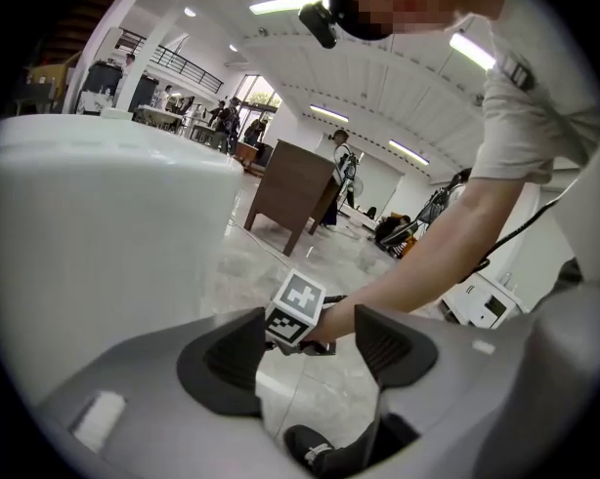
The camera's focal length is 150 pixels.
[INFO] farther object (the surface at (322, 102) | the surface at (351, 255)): surface at (322, 102)
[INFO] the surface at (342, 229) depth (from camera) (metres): 2.90
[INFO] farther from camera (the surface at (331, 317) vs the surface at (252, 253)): surface at (252, 253)
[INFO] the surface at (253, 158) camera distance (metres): 3.71
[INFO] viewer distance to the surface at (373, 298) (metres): 0.18
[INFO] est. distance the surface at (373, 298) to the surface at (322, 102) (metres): 4.90
